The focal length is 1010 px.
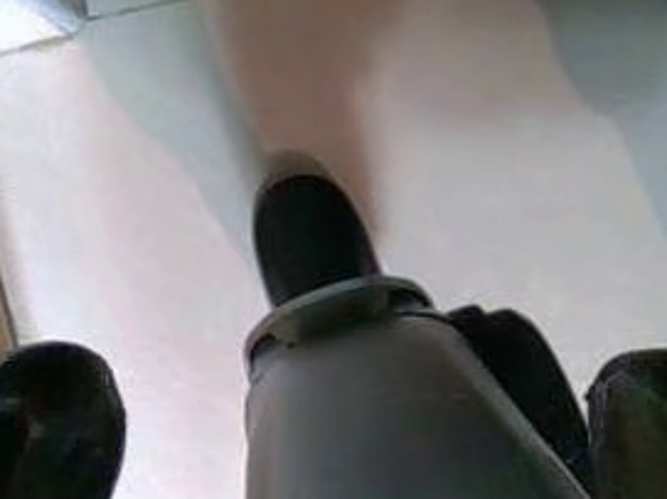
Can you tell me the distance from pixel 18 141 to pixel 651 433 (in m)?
0.575

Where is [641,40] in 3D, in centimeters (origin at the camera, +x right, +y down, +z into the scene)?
(18.5, -12.6, 61.6)

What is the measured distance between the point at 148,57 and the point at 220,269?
0.138 meters

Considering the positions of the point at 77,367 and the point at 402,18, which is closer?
the point at 77,367

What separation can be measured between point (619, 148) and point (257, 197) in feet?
0.739

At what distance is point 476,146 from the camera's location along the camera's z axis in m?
0.626

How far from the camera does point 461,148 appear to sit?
0.626 meters

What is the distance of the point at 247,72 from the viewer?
613 millimetres

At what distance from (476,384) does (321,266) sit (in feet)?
1.296

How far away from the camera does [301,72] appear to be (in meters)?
0.614

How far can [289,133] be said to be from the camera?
0.621 m

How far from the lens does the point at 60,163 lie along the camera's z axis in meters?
0.617

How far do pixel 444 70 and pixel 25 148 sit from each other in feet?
0.863

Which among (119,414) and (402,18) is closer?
(119,414)

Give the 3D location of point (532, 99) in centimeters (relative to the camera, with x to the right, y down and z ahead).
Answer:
(12.1, -9.1, 62.2)

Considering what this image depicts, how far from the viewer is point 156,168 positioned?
620 millimetres

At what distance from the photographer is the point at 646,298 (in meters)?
0.642

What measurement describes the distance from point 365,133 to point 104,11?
0.175 metres

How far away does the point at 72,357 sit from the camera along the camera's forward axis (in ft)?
0.320

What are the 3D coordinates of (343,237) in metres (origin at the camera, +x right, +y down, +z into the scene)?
(0.005, -0.007, 0.608)
